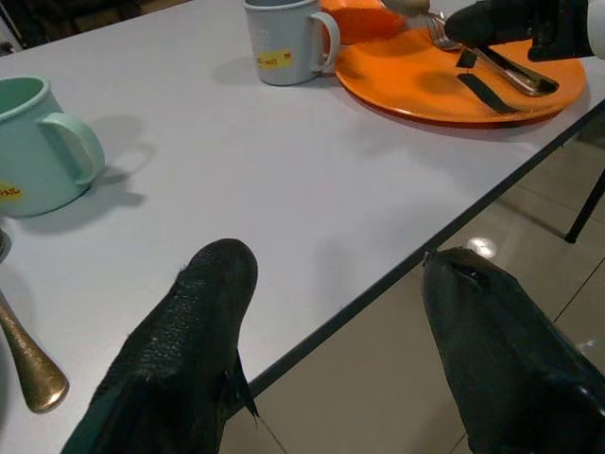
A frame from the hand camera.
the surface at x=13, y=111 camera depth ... 245mm.
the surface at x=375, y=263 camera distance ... 241mm.
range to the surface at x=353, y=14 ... 409mm.
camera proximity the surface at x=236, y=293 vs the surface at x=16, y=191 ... The surface at x=236, y=293.
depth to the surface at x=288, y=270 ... 242mm.
